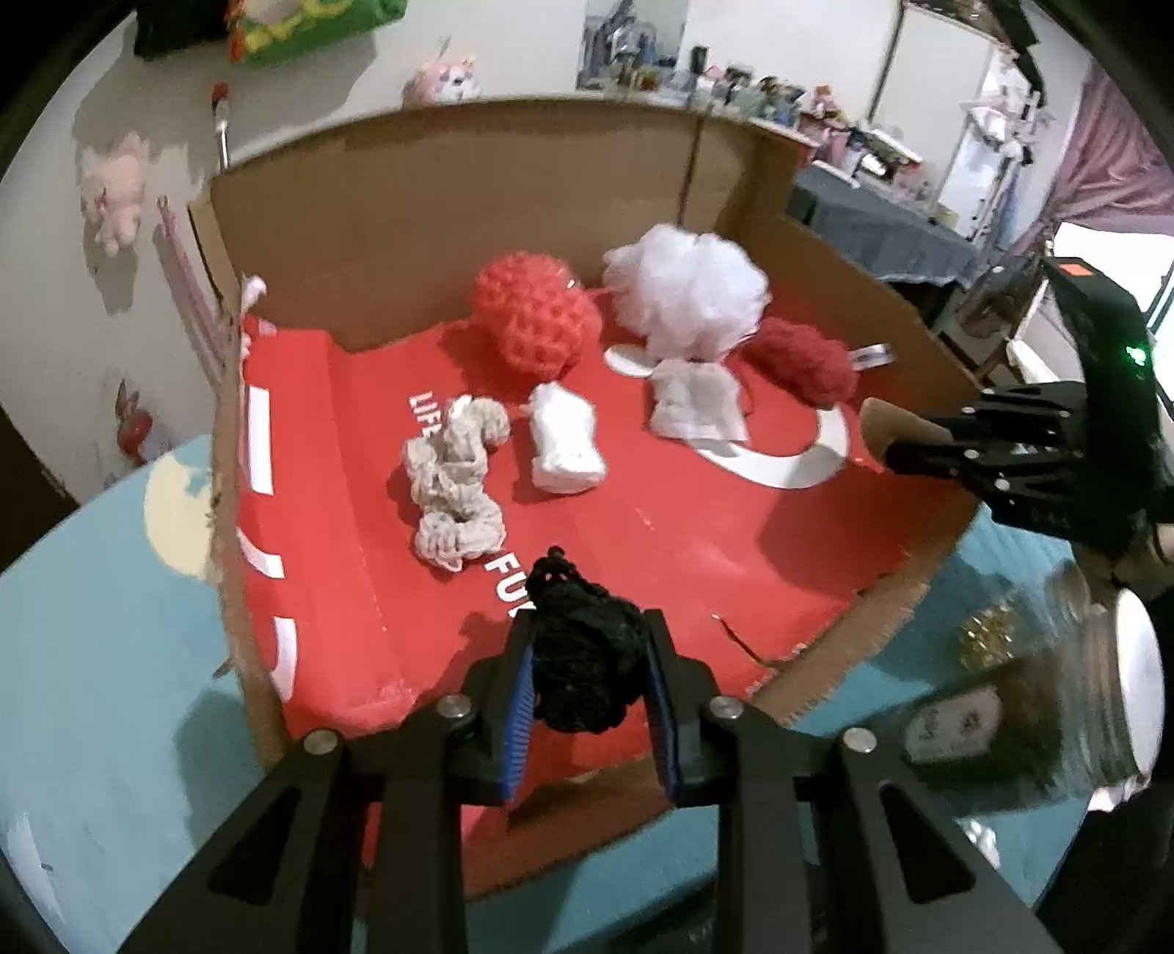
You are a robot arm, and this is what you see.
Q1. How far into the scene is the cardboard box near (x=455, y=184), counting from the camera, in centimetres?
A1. 17.8 cm

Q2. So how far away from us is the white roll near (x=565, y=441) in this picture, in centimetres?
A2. 17.9 cm

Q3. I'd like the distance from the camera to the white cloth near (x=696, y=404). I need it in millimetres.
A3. 209 mm

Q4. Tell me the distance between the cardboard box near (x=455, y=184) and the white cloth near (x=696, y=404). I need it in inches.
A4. 6.6 in

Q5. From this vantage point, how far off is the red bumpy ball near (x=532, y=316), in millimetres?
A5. 186 mm

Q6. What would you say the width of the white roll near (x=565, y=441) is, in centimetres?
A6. 2.7 cm

